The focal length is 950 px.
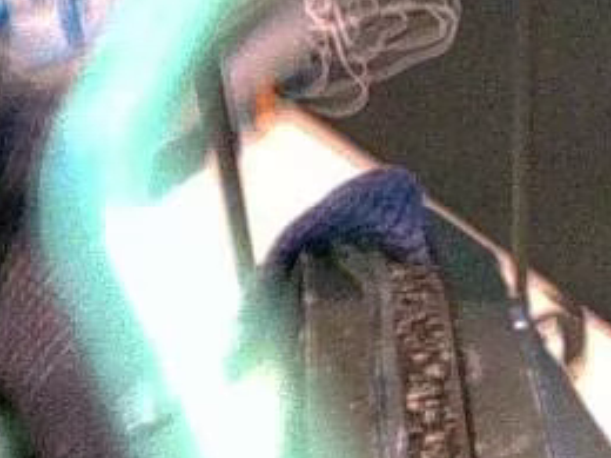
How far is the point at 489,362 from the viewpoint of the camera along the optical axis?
75 millimetres

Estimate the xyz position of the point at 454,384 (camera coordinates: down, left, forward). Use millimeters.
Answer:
(12, -11, 74)

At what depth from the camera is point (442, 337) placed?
0.248 ft

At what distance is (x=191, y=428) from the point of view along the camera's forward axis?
7.6cm

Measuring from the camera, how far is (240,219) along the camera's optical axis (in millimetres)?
578

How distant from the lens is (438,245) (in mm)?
85

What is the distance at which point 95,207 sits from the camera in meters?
0.083

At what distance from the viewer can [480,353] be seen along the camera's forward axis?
0.248ft

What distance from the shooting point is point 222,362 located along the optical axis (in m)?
0.079

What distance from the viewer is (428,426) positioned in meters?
0.073
